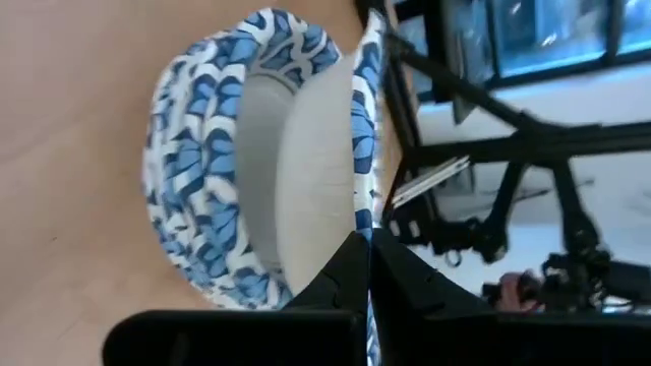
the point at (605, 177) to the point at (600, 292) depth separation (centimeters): 157.1
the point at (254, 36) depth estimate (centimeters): 12.8
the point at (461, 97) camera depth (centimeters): 52.0
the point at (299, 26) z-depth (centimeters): 14.5
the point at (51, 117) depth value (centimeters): 15.9
